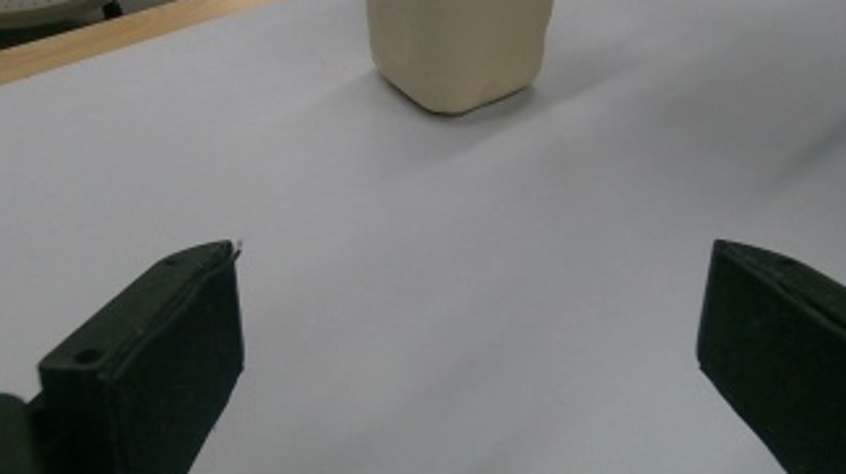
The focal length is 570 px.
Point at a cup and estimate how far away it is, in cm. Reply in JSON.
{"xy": [462, 9], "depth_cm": 25.9}
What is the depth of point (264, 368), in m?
0.20
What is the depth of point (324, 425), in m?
0.19
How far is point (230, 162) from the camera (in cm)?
28.6
